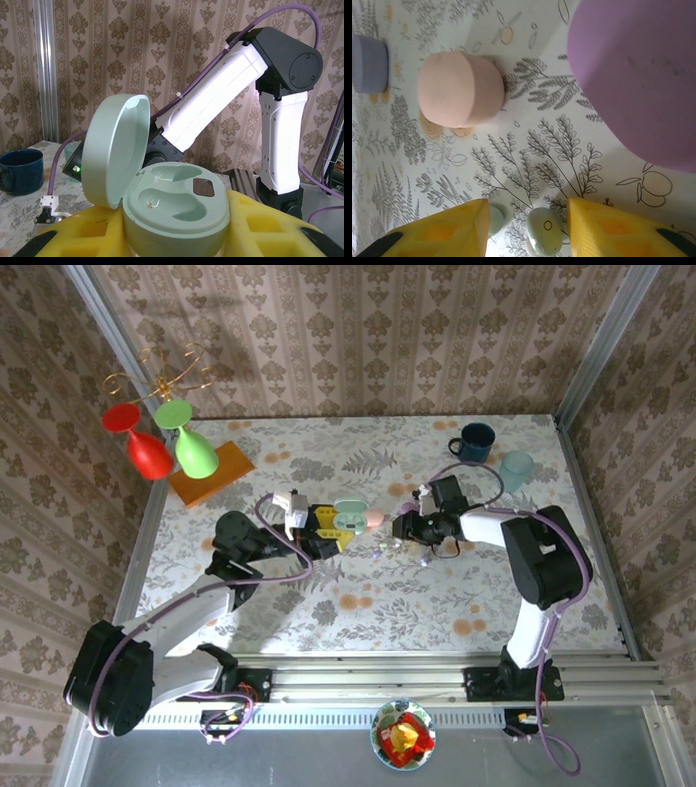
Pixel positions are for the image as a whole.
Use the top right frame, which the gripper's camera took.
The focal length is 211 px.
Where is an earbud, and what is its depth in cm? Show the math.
Position in the image: (544, 236)
Edges: (528, 236), (561, 228)
Size in the image = √((561 - 528)² + (236 - 228)²) = 34 px
Physical size ≈ 1.6 cm
Depth = focal length × physical size / size in the image = 211 × 1.6 / 34 = 9.9 cm
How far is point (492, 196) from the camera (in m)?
0.132
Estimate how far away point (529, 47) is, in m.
0.105
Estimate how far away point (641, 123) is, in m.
0.054
